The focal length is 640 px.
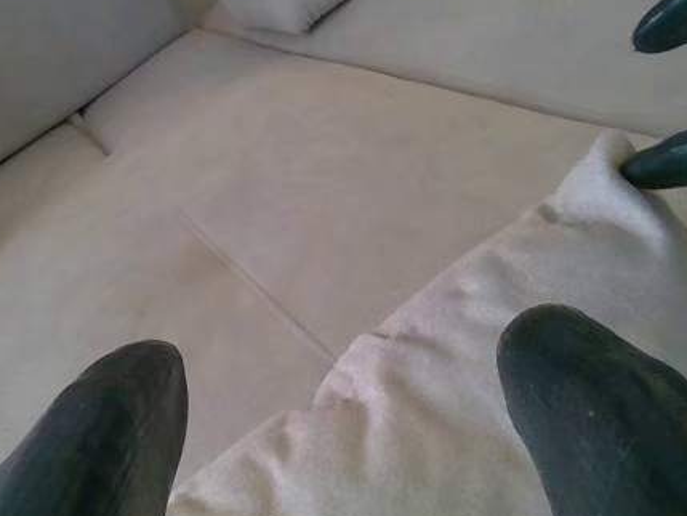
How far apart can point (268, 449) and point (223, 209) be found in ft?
1.376

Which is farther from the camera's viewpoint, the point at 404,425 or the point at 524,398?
the point at 404,425

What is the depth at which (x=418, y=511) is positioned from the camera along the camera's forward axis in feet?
0.743

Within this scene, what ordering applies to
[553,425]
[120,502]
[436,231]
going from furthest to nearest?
[436,231]
[553,425]
[120,502]

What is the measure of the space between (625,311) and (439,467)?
3.62 inches

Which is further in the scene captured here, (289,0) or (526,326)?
(289,0)

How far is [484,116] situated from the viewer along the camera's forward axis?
1.968 feet

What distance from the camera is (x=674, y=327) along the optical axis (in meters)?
0.252

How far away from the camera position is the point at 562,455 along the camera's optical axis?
0.085m

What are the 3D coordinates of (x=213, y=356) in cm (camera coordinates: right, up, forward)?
(-10.0, -7.6, 48.8)

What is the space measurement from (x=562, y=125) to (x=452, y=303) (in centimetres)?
33.3

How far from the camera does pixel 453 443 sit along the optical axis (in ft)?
0.779

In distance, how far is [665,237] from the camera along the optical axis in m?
0.265

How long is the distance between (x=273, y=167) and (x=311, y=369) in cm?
28.5

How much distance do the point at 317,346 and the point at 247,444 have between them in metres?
0.196

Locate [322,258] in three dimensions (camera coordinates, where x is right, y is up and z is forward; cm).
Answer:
(-1.8, -0.2, 52.6)

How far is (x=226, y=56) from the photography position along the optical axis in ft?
3.149

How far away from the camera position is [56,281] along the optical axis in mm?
678

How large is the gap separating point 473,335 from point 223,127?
59.6 centimetres

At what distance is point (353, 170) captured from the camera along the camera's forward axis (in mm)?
604

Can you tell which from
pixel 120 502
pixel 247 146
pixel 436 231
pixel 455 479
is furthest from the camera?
pixel 247 146

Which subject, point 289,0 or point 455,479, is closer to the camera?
point 455,479

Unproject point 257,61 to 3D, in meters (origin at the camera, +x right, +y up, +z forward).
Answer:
(-0.121, 0.270, 0.901)
